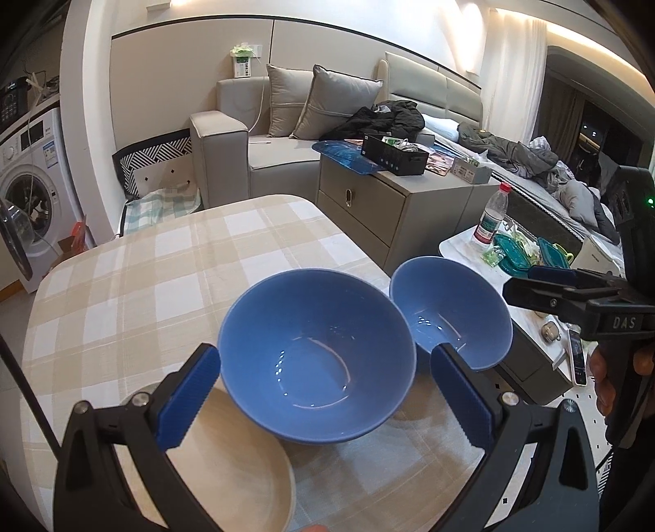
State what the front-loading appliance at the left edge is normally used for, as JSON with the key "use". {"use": "washing clothes"}
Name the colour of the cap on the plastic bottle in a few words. Red
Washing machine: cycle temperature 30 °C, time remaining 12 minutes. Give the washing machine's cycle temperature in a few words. 30 °C
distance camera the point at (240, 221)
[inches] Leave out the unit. 18.9
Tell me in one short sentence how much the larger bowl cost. I can't tell the larger bowl's price from the photo.
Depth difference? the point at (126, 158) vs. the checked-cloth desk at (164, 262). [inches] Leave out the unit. 27.0
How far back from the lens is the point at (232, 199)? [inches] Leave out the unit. 38.2
